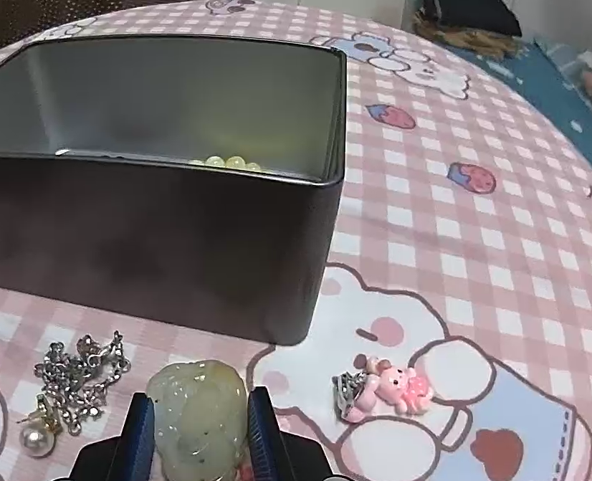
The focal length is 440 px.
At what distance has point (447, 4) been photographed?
121.5 cm

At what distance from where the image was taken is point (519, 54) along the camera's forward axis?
137.2 cm

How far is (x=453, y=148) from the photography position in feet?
0.849

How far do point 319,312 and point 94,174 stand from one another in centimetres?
9.4

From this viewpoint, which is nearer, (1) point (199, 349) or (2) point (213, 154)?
(1) point (199, 349)

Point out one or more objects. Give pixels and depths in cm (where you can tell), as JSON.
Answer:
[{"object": "pearl earring", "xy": [36, 439], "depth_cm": 11.2}, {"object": "pink checked tablecloth", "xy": [455, 226], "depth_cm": 20.7}, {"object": "pale green jade pendant", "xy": [197, 427], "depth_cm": 11.7}, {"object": "dark metal tin", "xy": [132, 241], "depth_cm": 12.1}, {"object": "silver chain", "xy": [82, 376]}]

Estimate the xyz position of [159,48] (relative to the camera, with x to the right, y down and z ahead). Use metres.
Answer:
(-0.054, -0.084, 0.172)

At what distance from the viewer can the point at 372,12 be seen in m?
1.489

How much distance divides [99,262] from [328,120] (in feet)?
0.372

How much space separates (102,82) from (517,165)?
0.801 ft

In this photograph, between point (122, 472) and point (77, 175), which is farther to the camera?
point (77, 175)

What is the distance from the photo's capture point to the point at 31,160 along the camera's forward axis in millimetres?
102

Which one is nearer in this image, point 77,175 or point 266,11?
point 77,175

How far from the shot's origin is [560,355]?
16.1 cm

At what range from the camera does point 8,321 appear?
5.53 inches

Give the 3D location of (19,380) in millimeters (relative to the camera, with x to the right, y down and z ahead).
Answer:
(-94, 47, 125)

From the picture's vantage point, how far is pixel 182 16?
39.2cm

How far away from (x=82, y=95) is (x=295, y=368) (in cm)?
16.0
